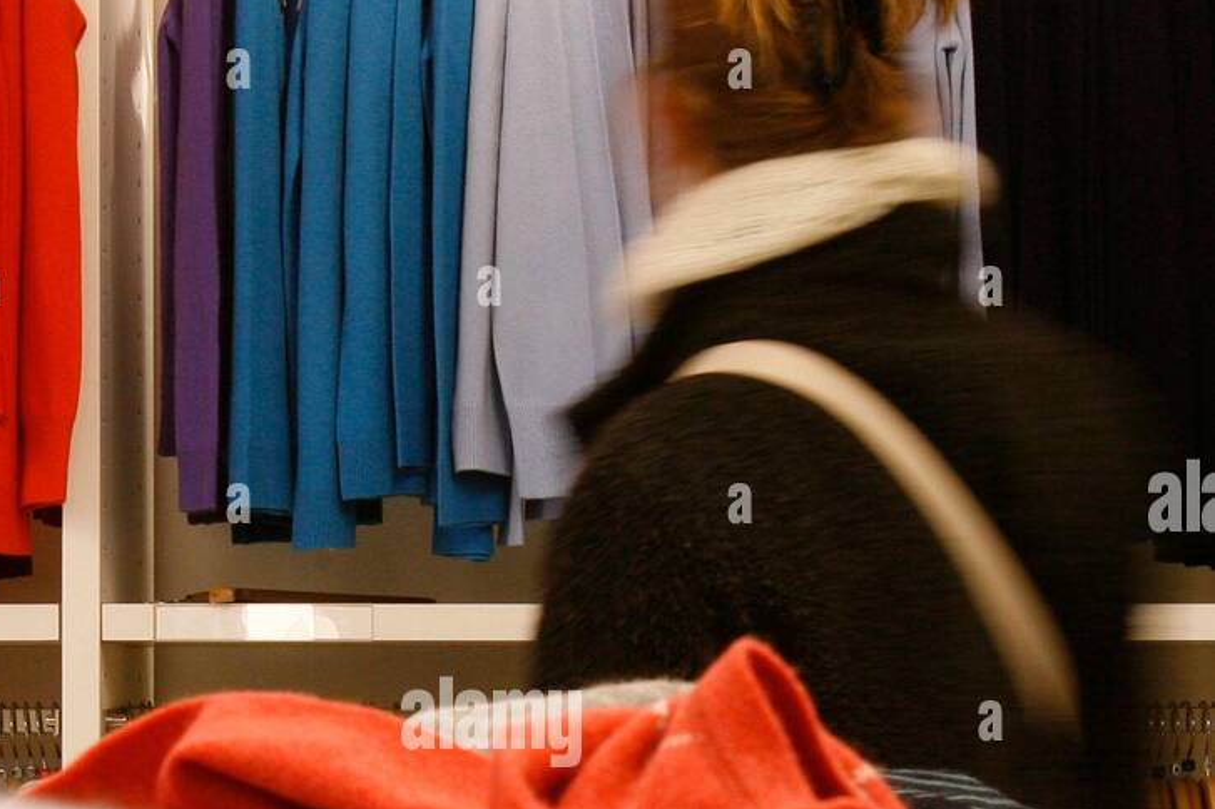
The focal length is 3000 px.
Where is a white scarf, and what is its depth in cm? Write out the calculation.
Position in the image: (791, 211)
Edges: (629, 263), (981, 161)
Apparent span = sqrt((981 - 629)^2 + (263 - 161)^2) = 366 px
Physical span: about 23.2 cm
Distance from the camera = focal length * physical span / apparent span = 3000 * 23.2 / 366 = 190.2 cm
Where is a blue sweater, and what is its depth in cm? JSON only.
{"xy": [445, 199], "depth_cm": 283.3}
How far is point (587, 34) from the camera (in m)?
2.837
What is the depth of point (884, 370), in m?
1.820
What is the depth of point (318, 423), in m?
2.824
